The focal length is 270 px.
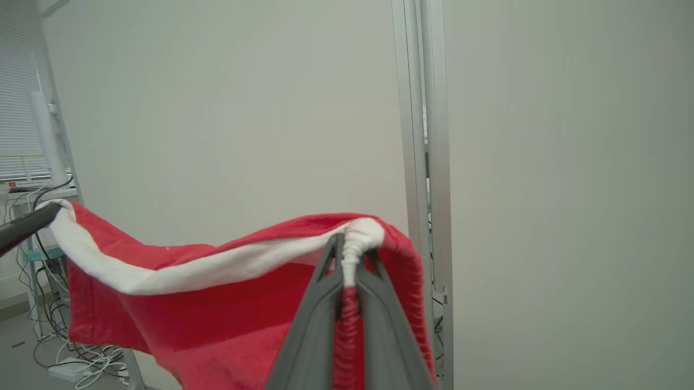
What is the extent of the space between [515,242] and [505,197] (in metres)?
0.074

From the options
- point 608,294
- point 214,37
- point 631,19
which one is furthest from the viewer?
point 214,37

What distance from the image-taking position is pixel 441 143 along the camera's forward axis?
17.12 inches

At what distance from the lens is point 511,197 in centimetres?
41.2

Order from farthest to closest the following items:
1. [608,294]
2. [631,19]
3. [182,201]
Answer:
[182,201] → [608,294] → [631,19]

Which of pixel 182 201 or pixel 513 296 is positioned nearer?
pixel 513 296

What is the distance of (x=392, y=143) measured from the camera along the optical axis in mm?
447

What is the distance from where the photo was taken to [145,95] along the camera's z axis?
0.530 metres

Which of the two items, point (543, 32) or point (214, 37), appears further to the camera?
point (214, 37)

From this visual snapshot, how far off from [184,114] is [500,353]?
744 millimetres

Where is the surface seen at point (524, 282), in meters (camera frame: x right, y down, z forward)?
(0.288, 0.109, 0.426)

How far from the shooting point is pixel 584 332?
402 mm

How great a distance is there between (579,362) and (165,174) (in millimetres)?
850

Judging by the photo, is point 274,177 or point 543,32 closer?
point 543,32

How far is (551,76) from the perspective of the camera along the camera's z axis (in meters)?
0.359

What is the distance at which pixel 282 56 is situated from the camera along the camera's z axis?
44.6 centimetres

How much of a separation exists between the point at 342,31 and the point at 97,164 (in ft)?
2.033

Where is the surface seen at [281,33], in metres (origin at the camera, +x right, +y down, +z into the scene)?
(-0.107, -0.302, 0.437)

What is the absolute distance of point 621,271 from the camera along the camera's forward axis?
37.0 centimetres

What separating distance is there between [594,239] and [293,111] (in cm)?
51.2

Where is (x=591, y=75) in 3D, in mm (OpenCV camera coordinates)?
(327, -187, 341)

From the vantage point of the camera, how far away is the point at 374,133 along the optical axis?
0.448m

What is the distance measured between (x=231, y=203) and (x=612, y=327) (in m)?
0.691
